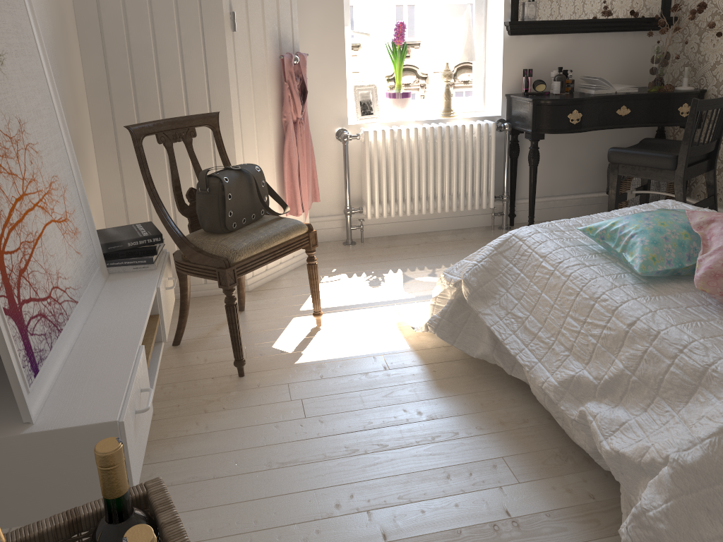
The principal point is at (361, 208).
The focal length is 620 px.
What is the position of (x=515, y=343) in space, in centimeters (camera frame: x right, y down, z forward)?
(48, 42, 193)

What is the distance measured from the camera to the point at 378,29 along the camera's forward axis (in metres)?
3.77

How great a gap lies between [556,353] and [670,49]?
2.60 metres

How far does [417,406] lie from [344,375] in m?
0.32

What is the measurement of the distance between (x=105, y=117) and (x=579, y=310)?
6.90 ft

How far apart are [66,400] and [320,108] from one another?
2464mm

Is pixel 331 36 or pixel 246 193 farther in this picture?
pixel 331 36

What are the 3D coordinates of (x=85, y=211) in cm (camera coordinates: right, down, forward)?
(-87, 1, 196)

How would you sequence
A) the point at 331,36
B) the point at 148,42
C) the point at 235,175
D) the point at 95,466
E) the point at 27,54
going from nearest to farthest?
the point at 95,466 < the point at 27,54 < the point at 235,175 < the point at 148,42 < the point at 331,36

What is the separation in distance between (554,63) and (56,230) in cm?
306

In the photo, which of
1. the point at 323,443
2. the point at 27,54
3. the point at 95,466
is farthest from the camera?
the point at 323,443

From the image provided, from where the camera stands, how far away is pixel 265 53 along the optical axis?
298 centimetres

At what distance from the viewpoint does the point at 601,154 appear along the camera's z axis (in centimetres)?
401

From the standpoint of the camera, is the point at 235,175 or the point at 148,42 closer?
the point at 235,175

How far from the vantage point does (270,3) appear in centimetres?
296

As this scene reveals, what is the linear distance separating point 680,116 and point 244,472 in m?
3.09

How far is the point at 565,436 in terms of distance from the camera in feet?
6.14

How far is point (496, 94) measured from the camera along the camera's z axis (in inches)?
151

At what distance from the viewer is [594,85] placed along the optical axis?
3591mm

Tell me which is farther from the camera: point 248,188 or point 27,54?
point 248,188

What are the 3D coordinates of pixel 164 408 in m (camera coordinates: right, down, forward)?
(-0.66, 0.67, 2.08)

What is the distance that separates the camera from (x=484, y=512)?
158 cm

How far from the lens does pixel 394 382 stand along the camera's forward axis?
2.20 meters
